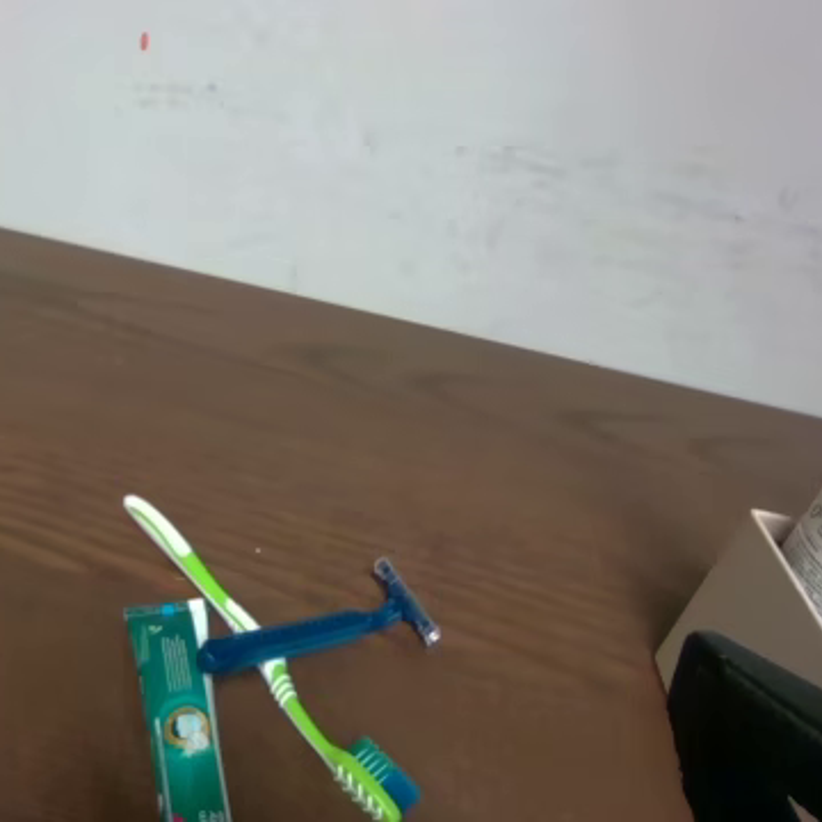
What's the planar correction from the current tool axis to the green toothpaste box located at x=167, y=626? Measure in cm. 5.3 cm left and 13.3 cm down
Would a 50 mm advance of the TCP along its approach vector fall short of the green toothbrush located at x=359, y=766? yes
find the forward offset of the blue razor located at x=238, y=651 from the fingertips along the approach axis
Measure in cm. 14.5 cm
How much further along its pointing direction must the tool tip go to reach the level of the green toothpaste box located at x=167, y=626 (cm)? 15.5 cm
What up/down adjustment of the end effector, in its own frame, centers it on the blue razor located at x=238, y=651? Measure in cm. 13.6 cm down
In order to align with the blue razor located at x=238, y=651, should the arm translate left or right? left
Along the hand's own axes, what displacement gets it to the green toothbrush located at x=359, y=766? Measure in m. 0.020 m right, 0.154 m down and 0.108 m forward
